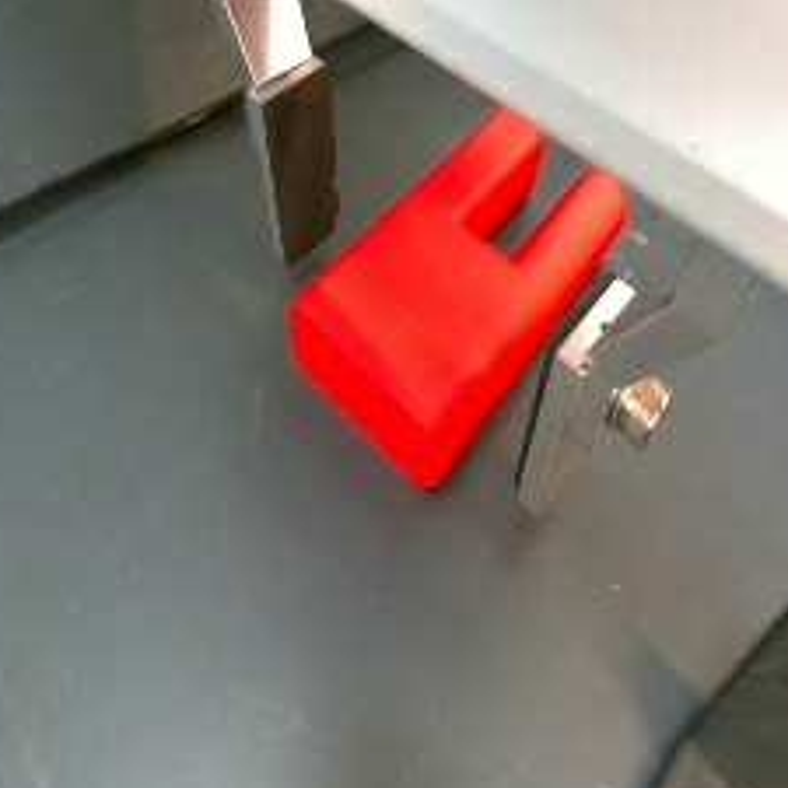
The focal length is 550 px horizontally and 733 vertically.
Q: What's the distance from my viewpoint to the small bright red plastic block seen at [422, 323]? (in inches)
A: 5.5 inches
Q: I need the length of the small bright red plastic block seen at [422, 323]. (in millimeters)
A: 102 millimeters
